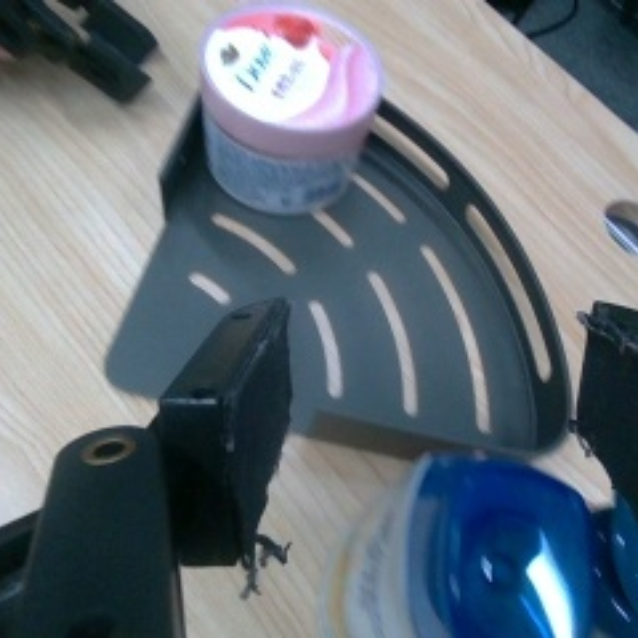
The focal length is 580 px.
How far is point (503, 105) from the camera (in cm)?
43.5
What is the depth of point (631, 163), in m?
0.439
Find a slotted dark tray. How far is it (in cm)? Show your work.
Position in the image: (397, 269)
Edge pixels: (168, 225), (552, 320)
Size in the image = sqrt((552 - 168)^2 + (320 - 225)^2) = 396 px
Physical size: about 21.5 cm
Distance from the camera = focal length * physical size / size in the image = 580 * 21.5 / 396 = 31.5 cm
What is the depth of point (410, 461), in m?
0.288
